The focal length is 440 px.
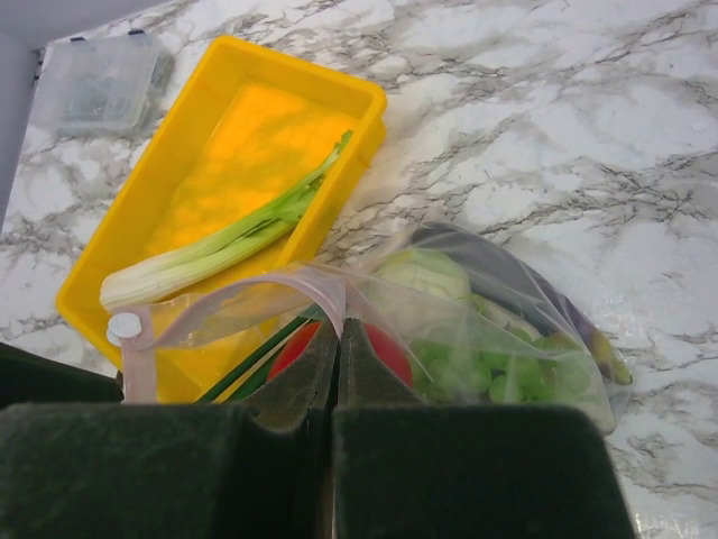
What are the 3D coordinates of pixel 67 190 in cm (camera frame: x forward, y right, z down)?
(63.2, -42.6, -11.8)

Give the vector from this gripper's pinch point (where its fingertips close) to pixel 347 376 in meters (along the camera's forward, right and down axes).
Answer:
(-0.054, 0.003, 0.003)

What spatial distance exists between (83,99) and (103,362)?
375mm

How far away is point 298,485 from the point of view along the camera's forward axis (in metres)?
0.055

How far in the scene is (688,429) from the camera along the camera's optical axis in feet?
1.080

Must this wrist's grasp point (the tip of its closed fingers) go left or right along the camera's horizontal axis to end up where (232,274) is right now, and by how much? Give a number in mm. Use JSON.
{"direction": "left", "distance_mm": 139}

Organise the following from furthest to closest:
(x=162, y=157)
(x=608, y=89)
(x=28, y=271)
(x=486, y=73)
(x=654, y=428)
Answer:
(x=28, y=271), (x=162, y=157), (x=486, y=73), (x=608, y=89), (x=654, y=428)

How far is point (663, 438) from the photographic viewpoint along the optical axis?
1.091 feet

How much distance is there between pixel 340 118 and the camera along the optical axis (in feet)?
1.637

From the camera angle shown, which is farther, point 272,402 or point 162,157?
point 162,157

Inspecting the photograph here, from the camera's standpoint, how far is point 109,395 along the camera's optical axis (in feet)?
0.793

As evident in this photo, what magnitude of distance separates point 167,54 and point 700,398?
0.727 m

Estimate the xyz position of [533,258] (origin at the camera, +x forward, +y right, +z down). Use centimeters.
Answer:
(39.6, 15.5, -1.2)

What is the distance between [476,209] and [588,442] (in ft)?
1.344

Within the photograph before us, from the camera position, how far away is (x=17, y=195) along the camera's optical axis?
668 mm

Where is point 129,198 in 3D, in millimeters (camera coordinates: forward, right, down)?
(507, -269, -85)

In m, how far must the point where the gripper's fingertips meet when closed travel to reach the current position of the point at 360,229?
0.318

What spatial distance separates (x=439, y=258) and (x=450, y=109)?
0.688 ft

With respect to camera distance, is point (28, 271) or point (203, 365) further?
point (28, 271)

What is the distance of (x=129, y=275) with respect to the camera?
493mm

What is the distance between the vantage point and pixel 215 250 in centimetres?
47.8

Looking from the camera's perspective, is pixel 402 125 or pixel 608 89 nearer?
pixel 608 89

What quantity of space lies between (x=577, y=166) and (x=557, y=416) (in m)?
0.426

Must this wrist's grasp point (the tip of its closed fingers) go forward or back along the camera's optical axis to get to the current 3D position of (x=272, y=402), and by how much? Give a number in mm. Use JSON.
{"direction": "back", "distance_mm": 69}

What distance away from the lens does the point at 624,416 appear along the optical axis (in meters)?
0.344

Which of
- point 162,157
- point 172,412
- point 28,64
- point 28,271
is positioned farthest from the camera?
point 28,64

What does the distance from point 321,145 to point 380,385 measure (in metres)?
0.445
